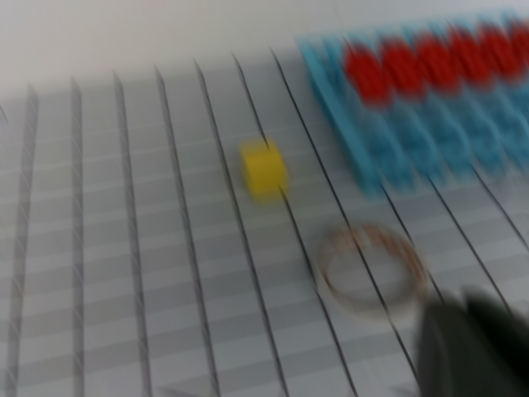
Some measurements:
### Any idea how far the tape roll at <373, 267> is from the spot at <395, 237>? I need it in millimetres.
33 mm

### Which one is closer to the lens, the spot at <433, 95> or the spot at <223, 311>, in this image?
the spot at <223, 311>

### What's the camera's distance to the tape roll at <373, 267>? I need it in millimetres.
442 mm

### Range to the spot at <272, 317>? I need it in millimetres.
410 mm

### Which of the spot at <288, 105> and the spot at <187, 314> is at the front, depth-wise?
the spot at <187, 314>

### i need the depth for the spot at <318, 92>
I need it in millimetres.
603 mm

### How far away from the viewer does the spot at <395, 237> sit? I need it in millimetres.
448 mm

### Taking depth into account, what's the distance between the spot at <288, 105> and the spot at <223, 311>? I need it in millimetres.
284 mm

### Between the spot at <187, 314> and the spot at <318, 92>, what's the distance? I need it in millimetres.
321 mm

